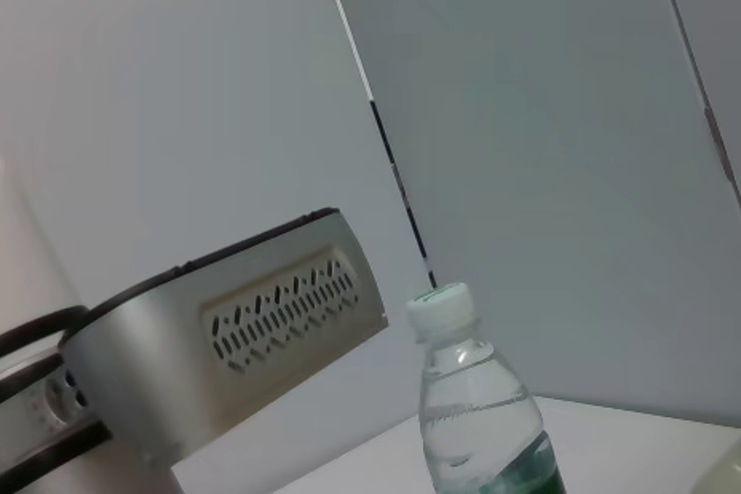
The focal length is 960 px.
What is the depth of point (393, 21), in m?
0.850
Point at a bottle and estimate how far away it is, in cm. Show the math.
Position in the image: (484, 437)
Opposite edges: (419, 415), (522, 384)
Apparent span = sqrt((522 - 419)**2 + (415 - 384)**2) = 108 px
Physical span ~ 5.2 cm
Depth = focal length * physical span / apparent span = 960 * 5.2 / 108 = 46.2 cm
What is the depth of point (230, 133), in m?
0.857
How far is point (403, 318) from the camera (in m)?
0.913
